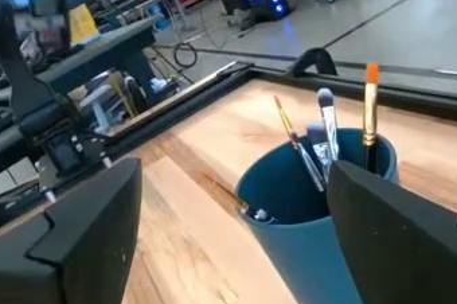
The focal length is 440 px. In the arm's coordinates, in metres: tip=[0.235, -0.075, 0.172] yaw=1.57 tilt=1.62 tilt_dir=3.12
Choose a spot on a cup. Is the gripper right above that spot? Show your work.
Cup: pixel (309, 201)
Going straight down, the gripper lands: below the image
Offset right in the image ~ 0.018 m
Offset up in the image ~ 0.142 m
Image right, in the arm's axes = (cos(yaw), sin(yaw)) = (cos(1.57), sin(1.57)) = (0.001, 1.000)
Image up, in the arm's axes = (-sin(yaw), cos(yaw)) = (-1.000, 0.001)
Move = offset right * image right + offset up * image up = 0.018 * (0.001, 1.000) + 0.142 * (-1.000, 0.001) = (-0.142, 0.018) m
Target = tip + move = (0.235, -0.075) + (-0.142, 0.018) = (0.093, -0.057) m
Length of the move = sqrt((-0.142)**2 + 0.018**2) = 0.143 m
Lined up (within 0.02 m)? 0.143 >= 0.02, so no
